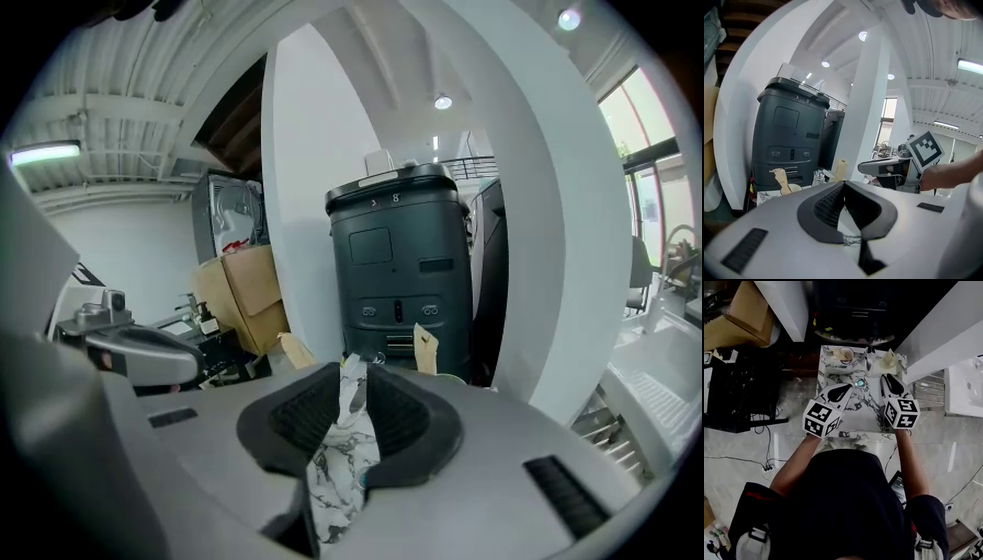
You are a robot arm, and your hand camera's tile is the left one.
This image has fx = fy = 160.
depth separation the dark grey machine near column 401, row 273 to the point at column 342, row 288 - 13.1 centimetres
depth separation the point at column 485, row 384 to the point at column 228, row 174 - 48.4 centimetres
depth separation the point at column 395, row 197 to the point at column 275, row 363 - 49.4 centimetres
